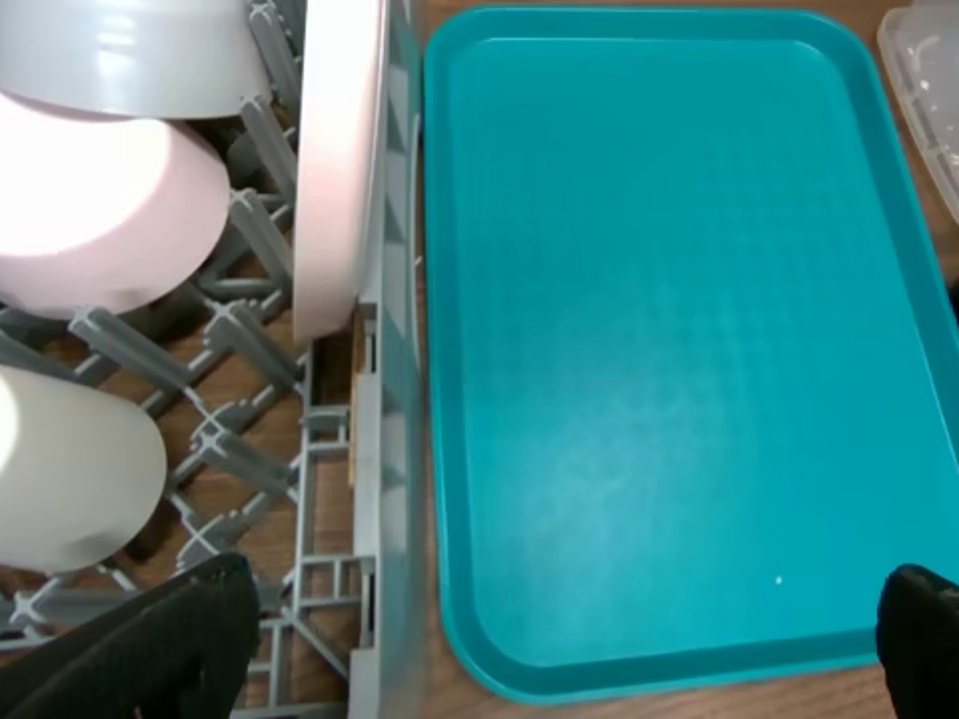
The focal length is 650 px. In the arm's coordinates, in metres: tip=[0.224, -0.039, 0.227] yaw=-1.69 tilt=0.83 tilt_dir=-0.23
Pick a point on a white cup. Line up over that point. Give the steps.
White cup: pixel (46, 450)
Going straight down, the gripper lands at: (510, 603)
Error right in the image ≈ -0.165 m
Error up in the image ≈ 0.046 m
Image right, in the arm's axes = (cos(yaw), sin(yaw)) = (cos(-1.69), sin(-1.69)) = (-0.119, -0.993)
Image up, in the arm's axes = (-sin(yaw), cos(yaw)) = (0.993, -0.119)
Move = error right × image right + error up × image up = -0.165 × (-0.119, -0.993) + 0.046 × (0.993, -0.119) = (0.065, 0.158) m
New position = tip + move = (0.224, -0.039) + (0.065, 0.158) = (0.289, 0.119) m
Distance to move = √(0.065² + 0.158²) = 0.171 m
Lined up to begin with (within 0.02 m)? 0.171 ≥ 0.02, so no
